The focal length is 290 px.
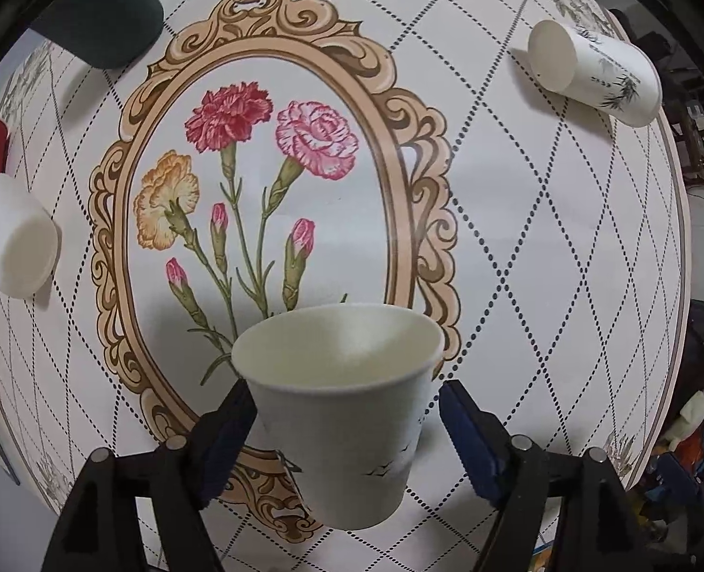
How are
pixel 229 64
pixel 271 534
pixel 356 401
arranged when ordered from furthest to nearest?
1. pixel 271 534
2. pixel 229 64
3. pixel 356 401

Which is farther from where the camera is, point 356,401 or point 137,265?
point 137,265

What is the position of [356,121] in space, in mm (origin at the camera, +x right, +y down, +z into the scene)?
(3, -81, 128)

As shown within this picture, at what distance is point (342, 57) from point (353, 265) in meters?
0.116

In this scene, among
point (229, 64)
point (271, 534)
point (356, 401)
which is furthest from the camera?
point (271, 534)

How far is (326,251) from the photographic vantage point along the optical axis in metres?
0.133

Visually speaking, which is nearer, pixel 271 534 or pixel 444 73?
pixel 444 73

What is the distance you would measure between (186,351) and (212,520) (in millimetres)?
141

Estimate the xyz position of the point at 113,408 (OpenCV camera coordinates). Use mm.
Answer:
(-161, 80, 134)

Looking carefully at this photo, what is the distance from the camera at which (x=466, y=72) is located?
0.416 feet

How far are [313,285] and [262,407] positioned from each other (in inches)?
2.60

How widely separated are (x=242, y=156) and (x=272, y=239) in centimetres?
4.6

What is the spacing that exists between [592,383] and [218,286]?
0.252 m

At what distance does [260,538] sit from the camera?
0.149 m

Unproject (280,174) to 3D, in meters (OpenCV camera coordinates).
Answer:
(-0.034, -0.053, 0.128)

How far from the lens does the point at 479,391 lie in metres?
0.144

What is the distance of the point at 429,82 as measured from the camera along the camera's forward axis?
4.99 inches

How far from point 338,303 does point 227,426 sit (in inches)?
2.97

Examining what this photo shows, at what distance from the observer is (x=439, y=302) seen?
0.138m

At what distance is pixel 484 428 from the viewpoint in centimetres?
7.8

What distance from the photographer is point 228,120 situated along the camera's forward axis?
12.4 centimetres

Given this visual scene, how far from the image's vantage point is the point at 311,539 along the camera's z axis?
150 millimetres
